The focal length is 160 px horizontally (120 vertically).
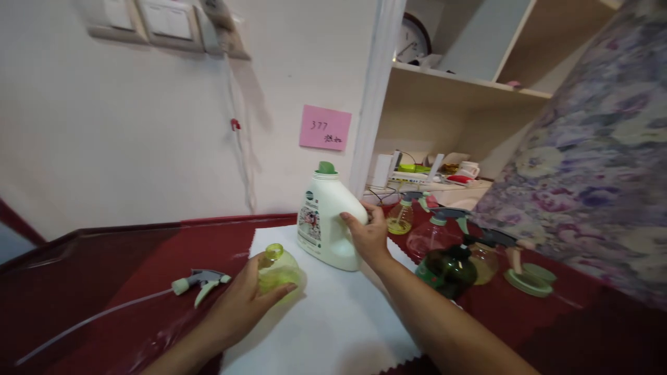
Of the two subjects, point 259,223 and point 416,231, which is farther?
point 259,223

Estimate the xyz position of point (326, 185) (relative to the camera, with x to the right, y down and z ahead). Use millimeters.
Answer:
(-3, -3, 326)

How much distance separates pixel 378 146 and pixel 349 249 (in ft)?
3.19

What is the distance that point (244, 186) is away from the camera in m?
0.50

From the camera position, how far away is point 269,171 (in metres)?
0.49

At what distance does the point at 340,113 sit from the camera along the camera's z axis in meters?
0.46

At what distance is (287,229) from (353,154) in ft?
1.22

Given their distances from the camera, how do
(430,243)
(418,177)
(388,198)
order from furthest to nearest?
(418,177), (388,198), (430,243)

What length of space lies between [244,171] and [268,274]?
1.139 ft

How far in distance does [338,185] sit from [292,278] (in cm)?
25.3

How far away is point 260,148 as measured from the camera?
45.2cm

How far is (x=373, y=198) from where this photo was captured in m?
0.63

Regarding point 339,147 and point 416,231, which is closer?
point 416,231

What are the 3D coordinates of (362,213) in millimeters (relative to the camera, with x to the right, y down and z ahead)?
(66, 67, 319)

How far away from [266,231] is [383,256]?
0.35 meters

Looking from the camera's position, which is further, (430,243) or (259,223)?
(259,223)

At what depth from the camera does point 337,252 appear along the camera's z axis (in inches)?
13.62

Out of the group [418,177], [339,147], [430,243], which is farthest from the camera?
[418,177]

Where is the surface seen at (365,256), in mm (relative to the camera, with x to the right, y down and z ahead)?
(61, 150, 271)

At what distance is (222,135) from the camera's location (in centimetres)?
42.8

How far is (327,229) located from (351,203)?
90mm

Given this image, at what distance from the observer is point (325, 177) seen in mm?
332

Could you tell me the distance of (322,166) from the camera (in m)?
0.33
